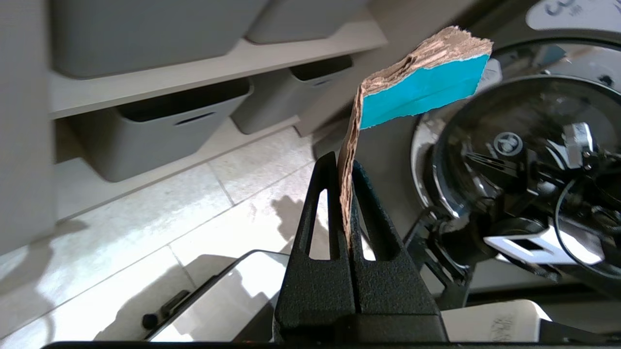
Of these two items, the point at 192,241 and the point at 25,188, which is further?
the point at 192,241

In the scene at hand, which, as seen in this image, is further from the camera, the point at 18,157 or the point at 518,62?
the point at 518,62

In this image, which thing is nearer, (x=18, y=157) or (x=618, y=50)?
(x=18, y=157)

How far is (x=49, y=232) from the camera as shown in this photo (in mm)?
607

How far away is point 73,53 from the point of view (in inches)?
11.85

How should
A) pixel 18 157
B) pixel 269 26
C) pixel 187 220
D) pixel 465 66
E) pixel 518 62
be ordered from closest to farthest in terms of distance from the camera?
pixel 465 66 → pixel 18 157 → pixel 269 26 → pixel 518 62 → pixel 187 220

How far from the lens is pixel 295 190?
41.54 inches

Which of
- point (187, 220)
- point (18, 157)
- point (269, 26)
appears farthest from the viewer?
point (187, 220)

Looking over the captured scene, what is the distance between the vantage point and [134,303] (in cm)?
68.1

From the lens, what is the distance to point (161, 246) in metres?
0.758

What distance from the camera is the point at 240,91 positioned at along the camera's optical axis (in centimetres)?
65.0

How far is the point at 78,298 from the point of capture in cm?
63.1

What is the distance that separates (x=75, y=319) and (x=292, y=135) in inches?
31.31

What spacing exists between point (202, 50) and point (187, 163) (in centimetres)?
47.0

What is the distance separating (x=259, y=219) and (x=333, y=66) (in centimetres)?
49.4

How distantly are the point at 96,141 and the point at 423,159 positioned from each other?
0.756 metres

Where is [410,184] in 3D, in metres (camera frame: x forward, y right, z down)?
(0.925, 0.298, 0.017)

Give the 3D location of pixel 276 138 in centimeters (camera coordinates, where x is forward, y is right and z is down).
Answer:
(110.0, -11.5, -14.1)

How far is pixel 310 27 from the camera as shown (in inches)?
22.33

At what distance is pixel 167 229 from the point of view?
780 millimetres

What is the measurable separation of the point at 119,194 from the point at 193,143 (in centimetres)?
20.1

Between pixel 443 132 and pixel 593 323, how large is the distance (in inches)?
23.33

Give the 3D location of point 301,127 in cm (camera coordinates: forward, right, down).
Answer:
(111.1, -2.8, -18.1)
